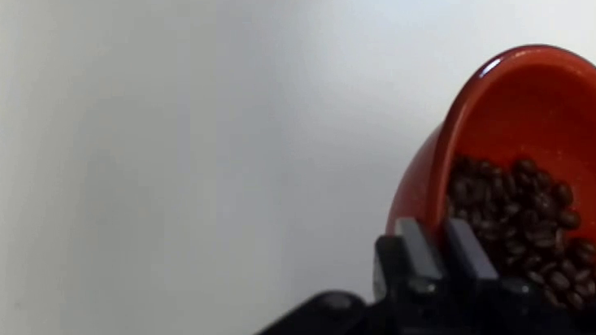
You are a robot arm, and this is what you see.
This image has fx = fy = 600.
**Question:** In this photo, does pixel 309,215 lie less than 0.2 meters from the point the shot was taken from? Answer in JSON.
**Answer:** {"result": false}

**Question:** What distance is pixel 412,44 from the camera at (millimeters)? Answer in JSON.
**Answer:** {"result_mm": 358}

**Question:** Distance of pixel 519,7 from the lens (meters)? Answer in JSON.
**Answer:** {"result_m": 0.403}

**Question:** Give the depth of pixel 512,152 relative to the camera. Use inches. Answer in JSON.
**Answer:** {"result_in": 9.6}

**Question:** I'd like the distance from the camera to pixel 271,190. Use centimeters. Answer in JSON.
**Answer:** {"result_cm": 30.1}

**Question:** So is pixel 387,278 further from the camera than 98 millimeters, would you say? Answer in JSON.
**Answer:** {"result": true}

